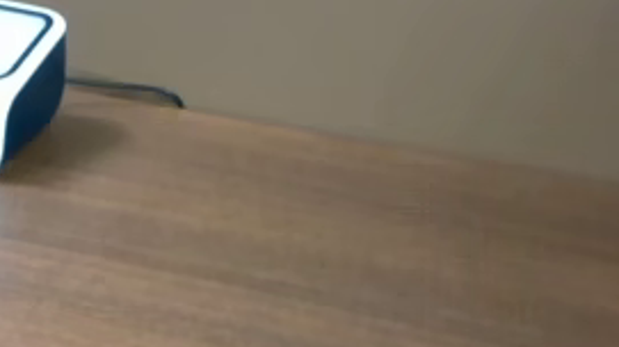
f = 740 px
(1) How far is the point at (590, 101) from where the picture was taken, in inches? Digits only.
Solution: 24.0
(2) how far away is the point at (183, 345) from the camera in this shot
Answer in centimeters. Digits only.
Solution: 37.5
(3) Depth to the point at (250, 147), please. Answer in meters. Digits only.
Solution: 0.586
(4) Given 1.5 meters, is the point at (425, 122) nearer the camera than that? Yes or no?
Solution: Yes
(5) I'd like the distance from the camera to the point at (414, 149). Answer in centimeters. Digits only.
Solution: 62.9
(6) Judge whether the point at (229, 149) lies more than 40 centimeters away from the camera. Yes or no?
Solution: Yes
